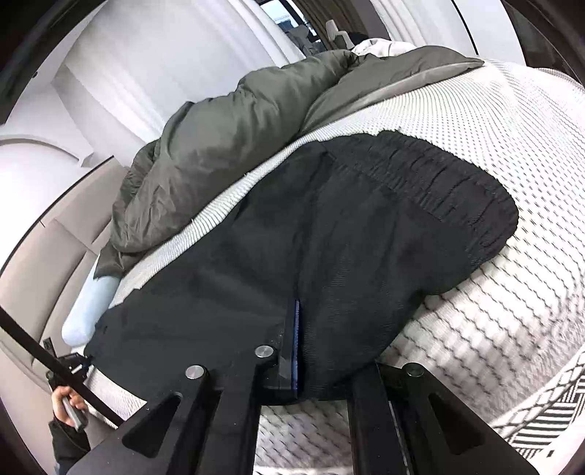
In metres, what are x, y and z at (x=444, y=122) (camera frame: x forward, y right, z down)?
(0.235, 0.207, -0.185)

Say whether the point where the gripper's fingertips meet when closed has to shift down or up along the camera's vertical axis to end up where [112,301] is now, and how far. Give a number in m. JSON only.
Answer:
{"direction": "down", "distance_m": 0.187}

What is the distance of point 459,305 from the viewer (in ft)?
0.351

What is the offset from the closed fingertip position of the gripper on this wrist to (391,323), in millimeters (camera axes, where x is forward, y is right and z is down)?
(-27, 45, -1)

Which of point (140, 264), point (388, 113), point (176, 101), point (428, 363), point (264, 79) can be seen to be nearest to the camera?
point (428, 363)

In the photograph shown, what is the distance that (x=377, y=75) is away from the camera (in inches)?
17.18

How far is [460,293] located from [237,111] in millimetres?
636

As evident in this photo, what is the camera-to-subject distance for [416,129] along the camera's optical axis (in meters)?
0.261

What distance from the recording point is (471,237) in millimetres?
102

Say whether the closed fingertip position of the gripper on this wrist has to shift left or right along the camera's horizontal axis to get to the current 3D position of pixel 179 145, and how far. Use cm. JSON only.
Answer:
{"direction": "left", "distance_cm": 37.3}

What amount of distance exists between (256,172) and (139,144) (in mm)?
2128

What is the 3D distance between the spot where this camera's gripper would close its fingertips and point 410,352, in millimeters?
70

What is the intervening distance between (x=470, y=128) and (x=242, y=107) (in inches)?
21.64

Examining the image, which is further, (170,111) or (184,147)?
(170,111)

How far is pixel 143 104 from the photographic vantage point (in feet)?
4.714

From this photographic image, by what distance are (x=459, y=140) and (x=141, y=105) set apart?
2513mm

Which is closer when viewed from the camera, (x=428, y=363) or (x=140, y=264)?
(x=428, y=363)

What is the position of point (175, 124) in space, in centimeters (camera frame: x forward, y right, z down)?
(62.2, -44.6, -45.6)

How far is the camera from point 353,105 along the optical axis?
0.464 meters

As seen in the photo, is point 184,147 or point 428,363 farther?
point 184,147

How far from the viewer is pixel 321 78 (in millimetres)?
525

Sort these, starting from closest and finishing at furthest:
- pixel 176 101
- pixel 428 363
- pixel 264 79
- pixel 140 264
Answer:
pixel 428 363 < pixel 264 79 < pixel 140 264 < pixel 176 101

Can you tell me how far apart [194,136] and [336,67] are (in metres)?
0.503

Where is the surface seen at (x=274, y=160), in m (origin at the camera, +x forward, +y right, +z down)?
(0.549, -0.067, -0.237)

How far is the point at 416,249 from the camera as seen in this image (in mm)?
116

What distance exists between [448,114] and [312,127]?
1.213 ft

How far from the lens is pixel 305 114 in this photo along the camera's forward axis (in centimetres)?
53.2
